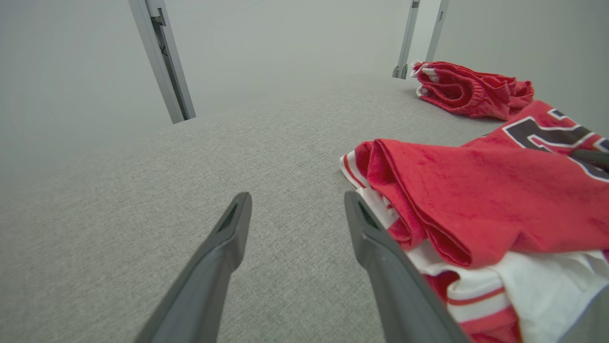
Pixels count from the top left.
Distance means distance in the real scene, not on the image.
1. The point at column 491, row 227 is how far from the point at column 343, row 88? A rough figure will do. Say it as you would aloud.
Thirty-six centimetres
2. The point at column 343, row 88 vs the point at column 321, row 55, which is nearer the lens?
The point at column 343, row 88
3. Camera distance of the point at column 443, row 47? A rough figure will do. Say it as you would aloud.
Eighty-eight centimetres
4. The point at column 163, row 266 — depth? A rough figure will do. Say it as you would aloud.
Fifteen centimetres
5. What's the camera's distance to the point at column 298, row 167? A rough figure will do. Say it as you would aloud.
Twenty-three centimetres
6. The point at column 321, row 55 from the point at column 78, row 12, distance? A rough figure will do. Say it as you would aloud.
Sixty-two centimetres
